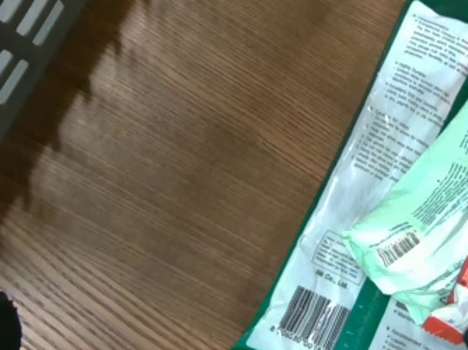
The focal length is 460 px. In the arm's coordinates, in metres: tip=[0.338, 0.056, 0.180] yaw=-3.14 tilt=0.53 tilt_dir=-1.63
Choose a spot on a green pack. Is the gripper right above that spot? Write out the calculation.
Green pack: pixel (332, 345)
Going straight down, the gripper lands at: (246, 232)
Gap right in the picture ≈ 0.052 m
Gap up in the picture ≈ -0.065 m
Picture right, in the arm's axes = (cos(yaw), sin(yaw)) = (cos(-3.14), sin(-3.14)) = (-1.000, -0.002)
Picture up, in the arm's axes = (-sin(yaw), cos(yaw)) = (0.002, -1.000)
Move = gap right * picture right + gap up * picture up = 0.052 * (-1.000, -0.002) + (-0.065) * (0.002, -1.000) = (-0.052, 0.065) m
Goal = tip + move = (0.338, 0.056) + (-0.052, 0.065) = (0.286, 0.121) m
Distance to move = sqrt((-0.052)^2 + 0.065^2) = 0.083 m
Lined up (within 0.02 m)? 0.083 >= 0.02, so no
